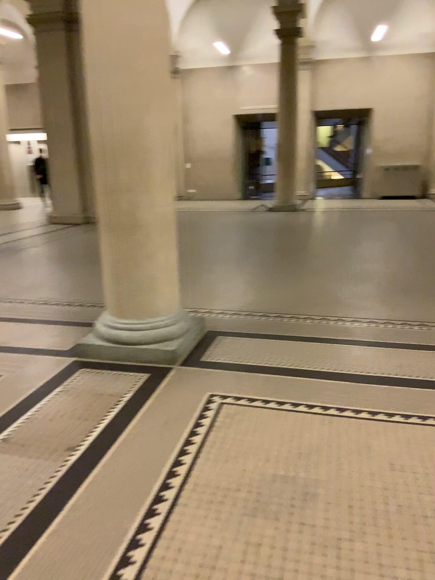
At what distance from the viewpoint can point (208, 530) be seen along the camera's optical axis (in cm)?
176

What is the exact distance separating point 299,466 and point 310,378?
0.90 metres

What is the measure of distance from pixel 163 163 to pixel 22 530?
2145 mm

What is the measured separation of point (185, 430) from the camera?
2.42 meters

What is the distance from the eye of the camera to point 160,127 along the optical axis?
300 centimetres

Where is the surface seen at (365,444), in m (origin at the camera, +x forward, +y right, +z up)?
(2.26, 0.69, -0.75)

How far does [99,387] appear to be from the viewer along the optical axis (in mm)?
2891

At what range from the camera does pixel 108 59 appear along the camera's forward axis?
9.55 ft

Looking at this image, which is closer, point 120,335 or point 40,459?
point 40,459

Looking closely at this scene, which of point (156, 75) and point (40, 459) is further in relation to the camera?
point (156, 75)

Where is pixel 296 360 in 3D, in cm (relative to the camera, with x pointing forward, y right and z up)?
(322, 54, -51)

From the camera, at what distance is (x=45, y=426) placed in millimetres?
2490

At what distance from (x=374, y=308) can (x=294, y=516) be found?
270cm

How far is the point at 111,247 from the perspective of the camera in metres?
3.18

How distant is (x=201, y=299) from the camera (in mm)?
4609

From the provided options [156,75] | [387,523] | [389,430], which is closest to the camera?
[387,523]

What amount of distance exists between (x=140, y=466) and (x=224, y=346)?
57.3 inches

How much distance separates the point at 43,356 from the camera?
11.1 ft

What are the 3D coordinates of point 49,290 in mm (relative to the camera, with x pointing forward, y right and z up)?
(4910, -1697, -65)

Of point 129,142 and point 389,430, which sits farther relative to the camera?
point 129,142

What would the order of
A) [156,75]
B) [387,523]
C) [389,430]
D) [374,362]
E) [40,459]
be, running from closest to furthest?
[387,523], [40,459], [389,430], [156,75], [374,362]

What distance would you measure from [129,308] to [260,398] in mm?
1093

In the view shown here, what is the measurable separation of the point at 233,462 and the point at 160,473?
12.8 inches
